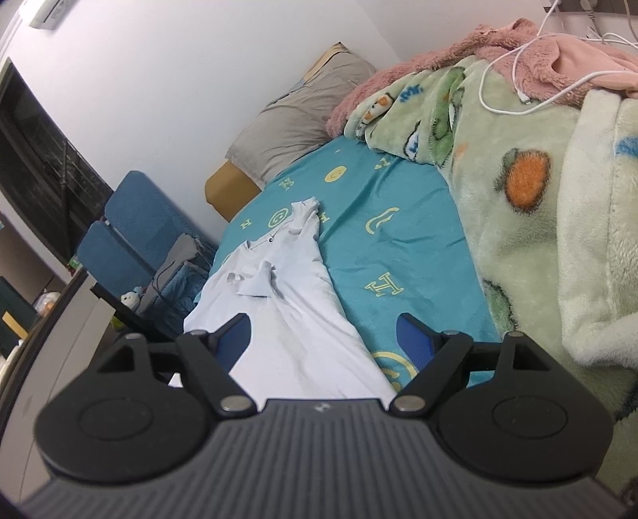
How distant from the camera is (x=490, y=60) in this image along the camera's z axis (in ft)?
1.060

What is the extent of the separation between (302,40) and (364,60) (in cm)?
30.0

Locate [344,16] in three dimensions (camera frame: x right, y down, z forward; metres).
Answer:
(0.088, -1.040, 1.028)

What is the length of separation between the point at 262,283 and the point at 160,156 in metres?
1.121

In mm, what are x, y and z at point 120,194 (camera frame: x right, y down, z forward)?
(-1084, -289, 1287)

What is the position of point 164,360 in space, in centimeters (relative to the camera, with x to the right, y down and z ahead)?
(-4.7, 3.2, 7.3)

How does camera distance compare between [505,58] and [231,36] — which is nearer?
[505,58]

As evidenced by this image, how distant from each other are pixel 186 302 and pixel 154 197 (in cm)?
58.7

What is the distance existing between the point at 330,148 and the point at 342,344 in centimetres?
78.2

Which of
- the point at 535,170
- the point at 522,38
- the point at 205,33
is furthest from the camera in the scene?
the point at 205,33

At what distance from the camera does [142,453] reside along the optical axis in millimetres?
37

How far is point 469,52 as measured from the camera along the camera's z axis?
0.406 metres

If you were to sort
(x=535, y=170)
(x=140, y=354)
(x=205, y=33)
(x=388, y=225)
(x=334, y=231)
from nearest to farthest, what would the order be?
1. (x=140, y=354)
2. (x=535, y=170)
3. (x=388, y=225)
4. (x=334, y=231)
5. (x=205, y=33)

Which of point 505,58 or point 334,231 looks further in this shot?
point 334,231

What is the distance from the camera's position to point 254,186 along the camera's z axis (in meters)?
1.214

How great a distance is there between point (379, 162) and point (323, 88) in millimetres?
544

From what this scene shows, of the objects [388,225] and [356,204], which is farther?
[356,204]

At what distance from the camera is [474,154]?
266 mm

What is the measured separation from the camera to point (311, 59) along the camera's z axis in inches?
44.16

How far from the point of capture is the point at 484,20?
492mm

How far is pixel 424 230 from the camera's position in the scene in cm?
43.8

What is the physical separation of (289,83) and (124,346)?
1343mm

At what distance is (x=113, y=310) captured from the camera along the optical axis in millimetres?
840
